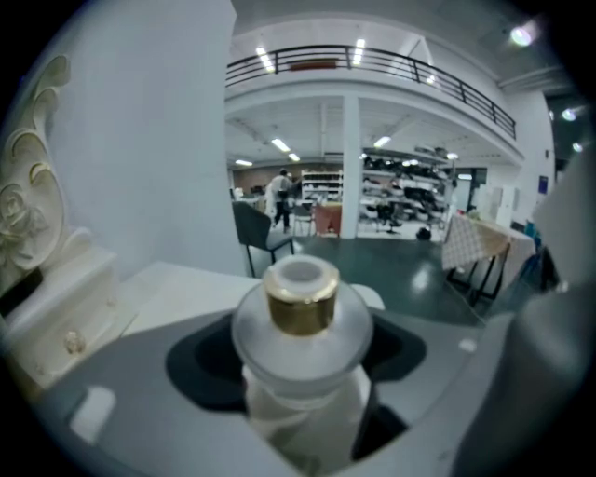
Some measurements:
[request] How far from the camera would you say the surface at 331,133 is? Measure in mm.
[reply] Approx. 3206 millimetres
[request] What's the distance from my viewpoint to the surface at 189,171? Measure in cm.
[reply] Approx. 34 centimetres
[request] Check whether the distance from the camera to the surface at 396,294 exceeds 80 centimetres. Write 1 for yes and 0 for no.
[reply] 1
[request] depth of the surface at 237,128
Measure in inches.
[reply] Approx. 99 inches
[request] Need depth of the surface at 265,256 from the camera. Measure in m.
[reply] Approx. 1.91 metres
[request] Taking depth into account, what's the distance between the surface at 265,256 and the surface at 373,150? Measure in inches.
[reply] Approx. 95 inches
